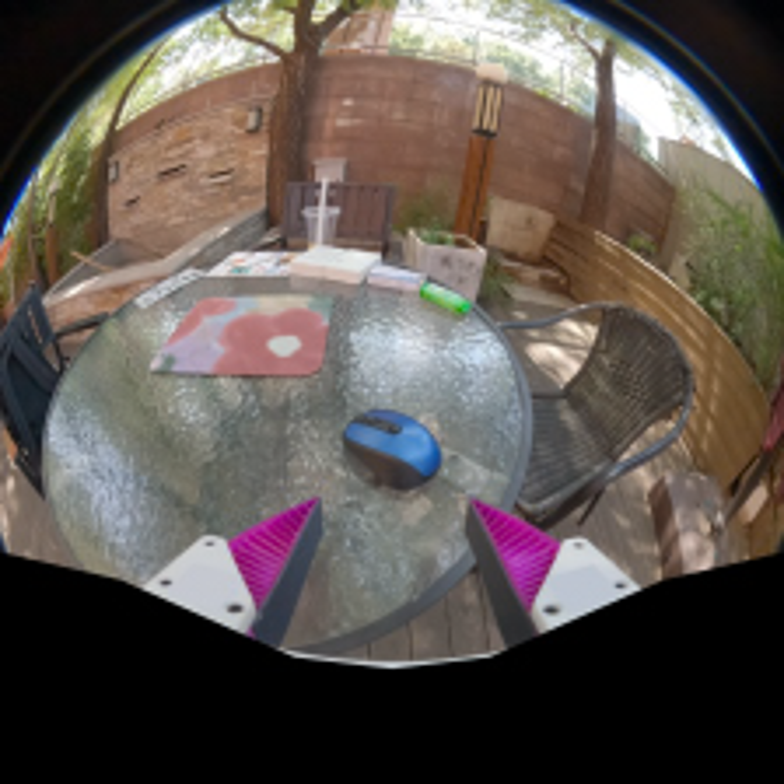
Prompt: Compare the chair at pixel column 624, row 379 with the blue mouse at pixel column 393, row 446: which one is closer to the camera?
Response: the blue mouse

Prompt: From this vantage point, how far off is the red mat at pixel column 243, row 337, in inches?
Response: 15.3 in

